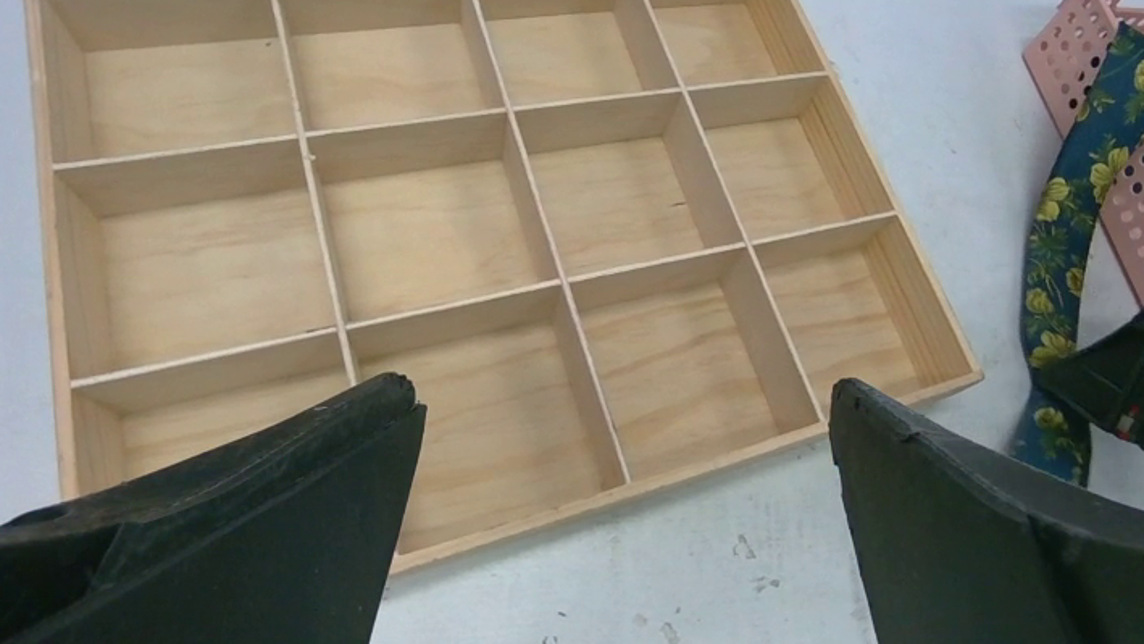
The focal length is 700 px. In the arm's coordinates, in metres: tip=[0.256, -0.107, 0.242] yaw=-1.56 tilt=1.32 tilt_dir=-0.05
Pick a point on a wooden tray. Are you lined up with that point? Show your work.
Wooden tray: pixel (499, 179)
Where the gripper would land, going straight down: (530, 512)
Offset right in the image ≈ -0.031 m
Offset up in the image ≈ 0.201 m
Image right, in the arm's axes = (cos(yaw), sin(yaw)) = (cos(-1.56), sin(-1.56)) = (0.011, -1.000)
Image up, in the arm's axes = (-sin(yaw), cos(yaw)) = (1.000, 0.011)
Move = offset right × image right + offset up × image up = -0.031 × (0.011, -1.000) + 0.201 × (1.000, 0.011) = (0.201, 0.033) m
New position = tip + move = (0.256, -0.107) + (0.201, 0.033) = (0.457, -0.074) m
Length of the move = √(0.201² + 0.033²) = 0.204 m
Lined up (within 0.02 m)? 0.204 ≥ 0.02, so no
